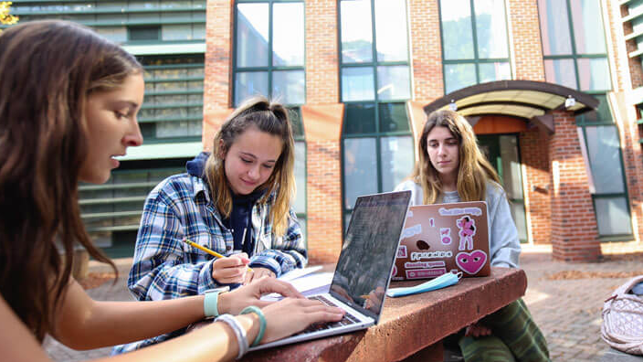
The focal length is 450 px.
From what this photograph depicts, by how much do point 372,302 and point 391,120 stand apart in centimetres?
964

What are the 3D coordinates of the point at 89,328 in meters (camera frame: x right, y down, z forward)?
(-0.59, 0.38, 1.42)

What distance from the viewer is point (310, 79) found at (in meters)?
10.8

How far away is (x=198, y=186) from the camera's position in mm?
2233

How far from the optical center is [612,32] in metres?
9.61

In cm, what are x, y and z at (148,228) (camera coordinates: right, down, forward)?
(-70, 19, 214)

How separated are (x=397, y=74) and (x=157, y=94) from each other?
992 centimetres

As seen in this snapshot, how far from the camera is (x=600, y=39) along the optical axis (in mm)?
9754

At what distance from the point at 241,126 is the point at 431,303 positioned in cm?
136

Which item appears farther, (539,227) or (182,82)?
(182,82)

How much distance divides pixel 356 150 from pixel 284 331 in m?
9.62

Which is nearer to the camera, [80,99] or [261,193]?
[80,99]

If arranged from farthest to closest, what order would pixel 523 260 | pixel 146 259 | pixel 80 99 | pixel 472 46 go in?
pixel 472 46 > pixel 523 260 > pixel 146 259 > pixel 80 99

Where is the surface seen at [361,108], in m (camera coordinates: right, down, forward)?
(1.00, -1.74, 10.68)

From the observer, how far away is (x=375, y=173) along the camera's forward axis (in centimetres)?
1059

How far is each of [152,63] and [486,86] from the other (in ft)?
43.9

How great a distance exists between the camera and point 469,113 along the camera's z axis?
32.0ft

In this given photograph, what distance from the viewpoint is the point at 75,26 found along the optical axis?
44.6 inches

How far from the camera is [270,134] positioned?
2308mm

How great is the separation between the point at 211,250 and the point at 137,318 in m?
0.74

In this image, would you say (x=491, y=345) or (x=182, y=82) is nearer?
(x=491, y=345)

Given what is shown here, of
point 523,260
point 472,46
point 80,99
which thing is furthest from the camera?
point 472,46

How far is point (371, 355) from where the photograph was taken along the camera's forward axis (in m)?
1.13
